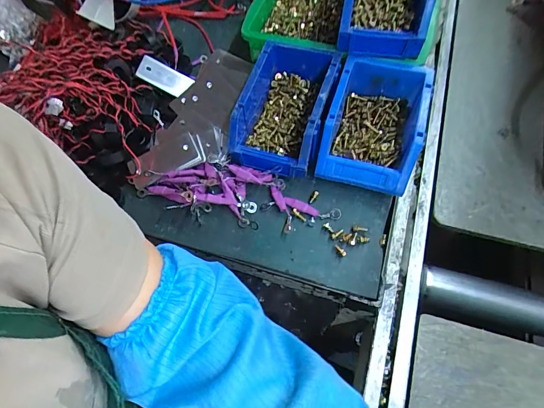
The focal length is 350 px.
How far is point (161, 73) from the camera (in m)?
0.497
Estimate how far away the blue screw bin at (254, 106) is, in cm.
45.0
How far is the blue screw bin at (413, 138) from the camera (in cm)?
44.1
